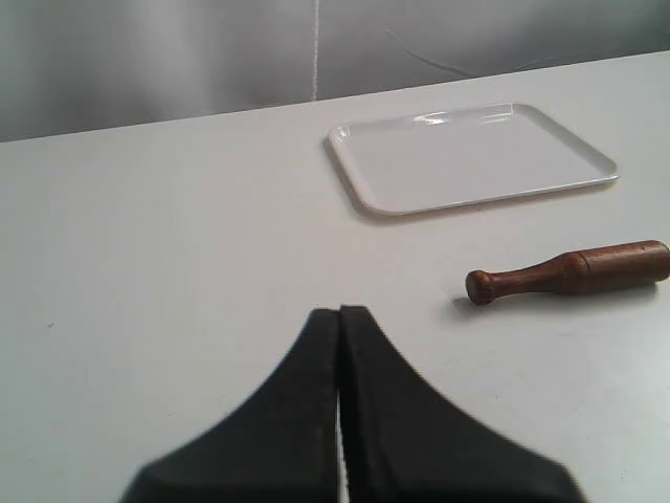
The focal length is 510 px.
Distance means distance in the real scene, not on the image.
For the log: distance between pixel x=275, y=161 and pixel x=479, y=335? about 0.296 metres
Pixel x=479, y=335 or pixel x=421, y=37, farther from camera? pixel x=421, y=37
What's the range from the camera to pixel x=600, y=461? about 0.277 metres
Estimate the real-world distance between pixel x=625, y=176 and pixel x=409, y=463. about 0.492 metres
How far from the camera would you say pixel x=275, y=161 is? about 0.546 metres
